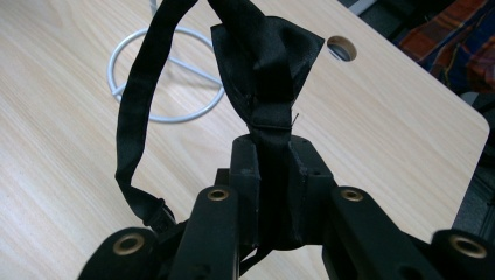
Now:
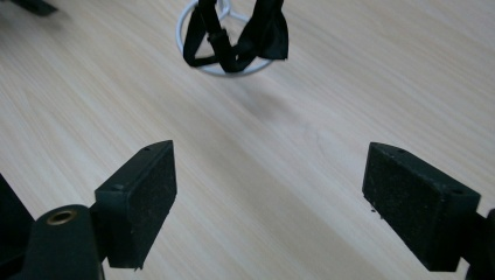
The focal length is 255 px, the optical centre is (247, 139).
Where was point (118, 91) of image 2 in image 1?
[28, 129]
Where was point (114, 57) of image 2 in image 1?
[27, 87]
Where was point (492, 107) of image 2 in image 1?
[395, 168]
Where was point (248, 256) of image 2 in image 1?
out of view
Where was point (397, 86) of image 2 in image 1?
[323, 144]
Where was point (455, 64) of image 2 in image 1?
[371, 127]
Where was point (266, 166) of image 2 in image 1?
hidden
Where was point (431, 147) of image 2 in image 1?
hidden
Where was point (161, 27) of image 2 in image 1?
[91, 58]
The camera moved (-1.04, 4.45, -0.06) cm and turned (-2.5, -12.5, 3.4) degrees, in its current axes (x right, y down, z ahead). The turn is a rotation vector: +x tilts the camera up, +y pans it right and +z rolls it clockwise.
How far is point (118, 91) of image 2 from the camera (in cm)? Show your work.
Same point in image 1: (28, 129)
Lens distortion: small
Corrected for the turn = (28, 129) rotated by (2.5, 12.5, -3.4) degrees = (110, 130)
Parallax in y = 130 - 91 = 39 px
Pixels from centre = 130 - 139 = -9 px
Depth = (focal length · move down - pixels from centre · move ahead) / parallax = (255 · 4.45 - (-9) · (-0.06)) / 39 = (1134.75 - 0.54) / 39 = 1134.21 / 39 = 29.1 cm
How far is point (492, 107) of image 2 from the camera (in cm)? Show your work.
Same point in image 1: (395, 168)
Lens distortion: small
Corrected for the turn = (395, 168) rotated by (2.5, 12.5, -3.4) degrees = (482, 149)
Parallax in y = 149 - 107 = 42 px
Pixels from centre = 149 - 139 = 10 px
Depth = (focal length · move down - pixels from centre · move ahead) / parallax = (255 · 4.45 - 10 · (-0.06)) / 42 = (1134.75 - (-0.6)) / 42 = 1135.35 / 42 = 27.0 cm
